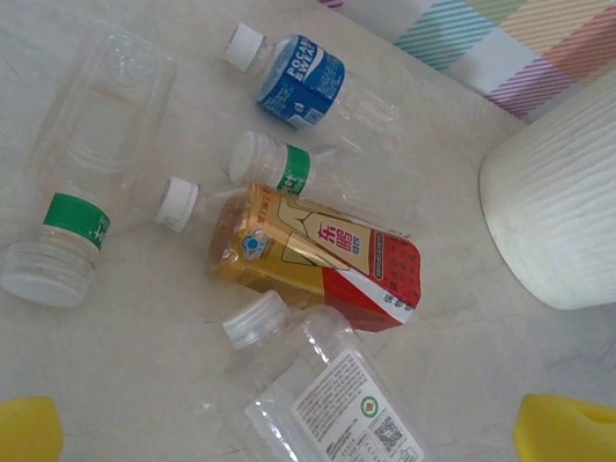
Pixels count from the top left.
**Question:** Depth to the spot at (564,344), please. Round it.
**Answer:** 53 cm

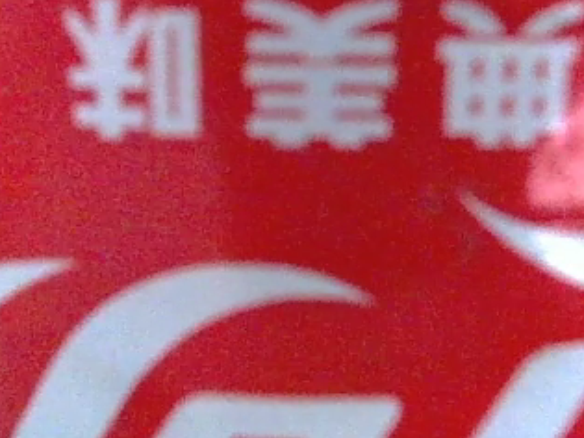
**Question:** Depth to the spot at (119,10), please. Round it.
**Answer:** 5 cm

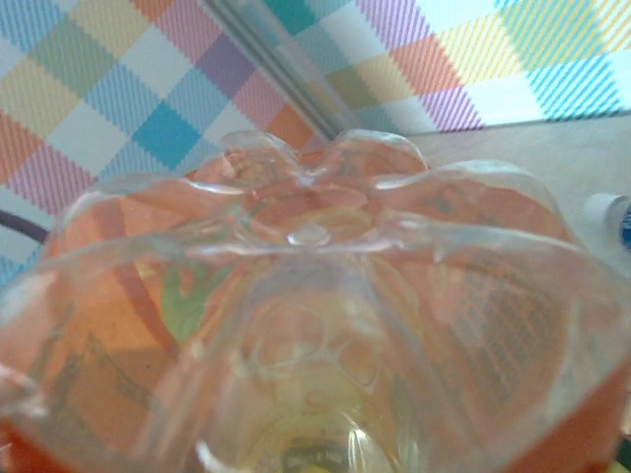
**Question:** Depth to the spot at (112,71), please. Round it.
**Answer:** 61 cm

